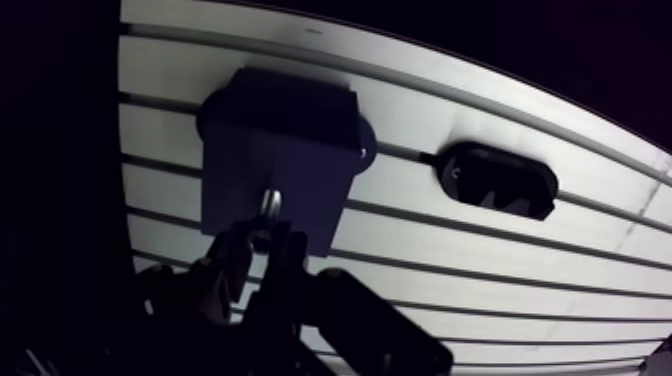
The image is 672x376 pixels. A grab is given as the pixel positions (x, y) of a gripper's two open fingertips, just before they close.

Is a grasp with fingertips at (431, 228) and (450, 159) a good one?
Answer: No

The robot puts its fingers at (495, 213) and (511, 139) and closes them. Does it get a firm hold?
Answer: Yes

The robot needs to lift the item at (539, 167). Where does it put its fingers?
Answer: [[466, 214], [489, 143]]

